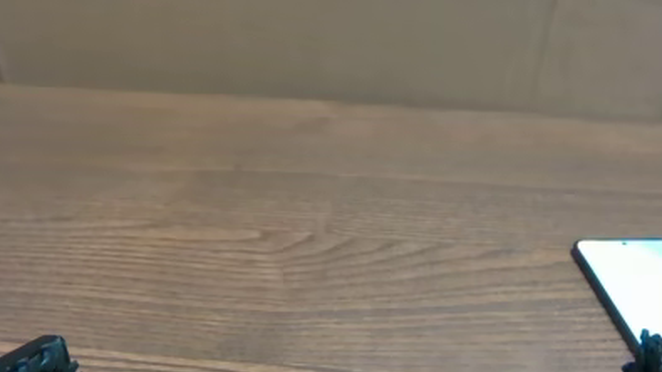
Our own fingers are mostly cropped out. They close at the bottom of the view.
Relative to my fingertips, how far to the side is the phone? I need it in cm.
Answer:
20.3 right
